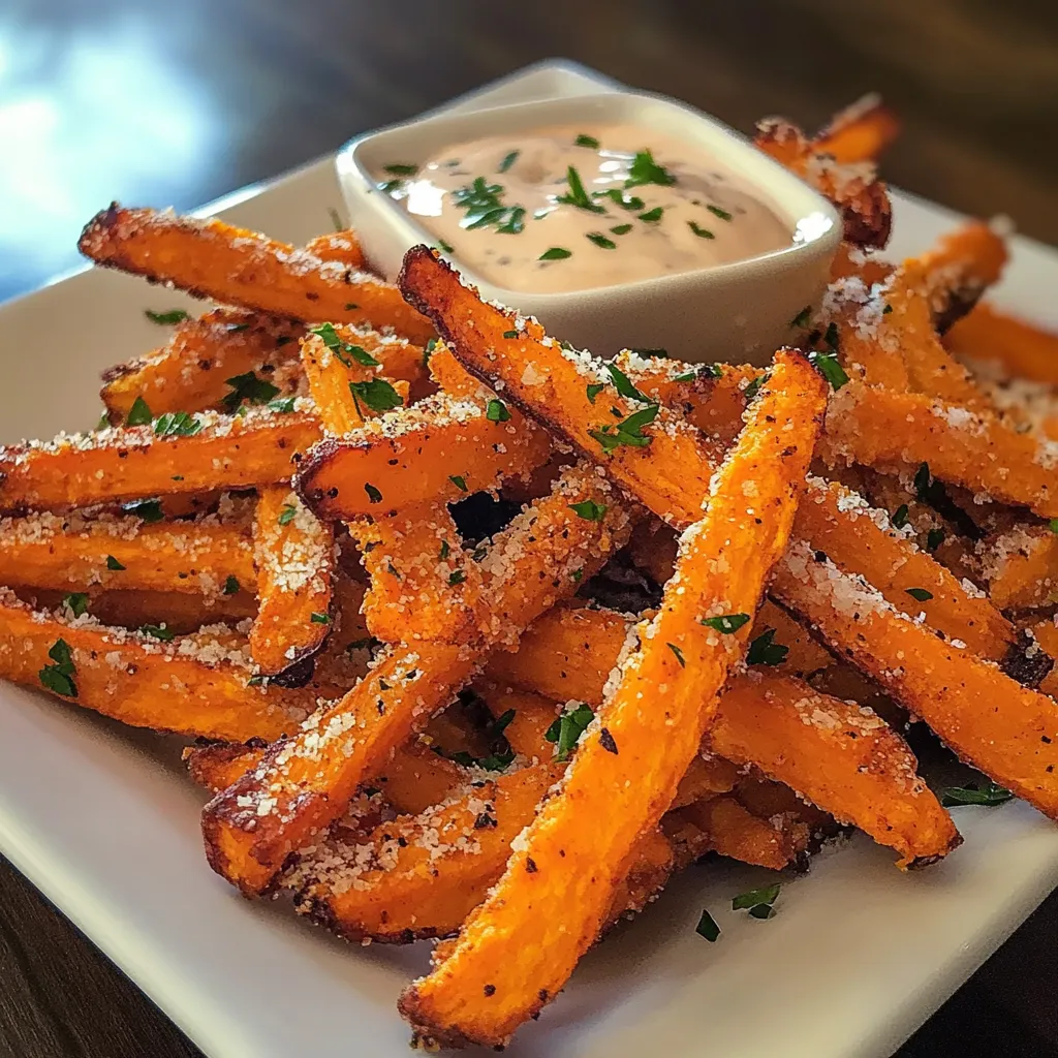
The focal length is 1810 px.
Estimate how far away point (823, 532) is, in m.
0.248
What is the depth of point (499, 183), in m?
0.310
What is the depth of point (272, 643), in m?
0.243
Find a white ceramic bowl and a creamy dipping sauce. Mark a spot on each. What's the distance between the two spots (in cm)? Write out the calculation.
White ceramic bowl: at (642, 305), depth ~ 28.3 cm
Creamy dipping sauce: at (583, 208), depth ~ 29.8 cm
Difference across the image ~ 2.0 cm
Depth difference = 29.8 - 28.3 = 1.5 cm
Distance = sqrt(difference across the image**2 + depth difference**2) = sqrt(2.0**2 + 1.5**2) = 2.5 cm
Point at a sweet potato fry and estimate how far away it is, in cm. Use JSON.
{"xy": [631, 740], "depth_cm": 21.9}
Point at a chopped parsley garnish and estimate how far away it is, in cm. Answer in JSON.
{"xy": [975, 795], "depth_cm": 25.5}
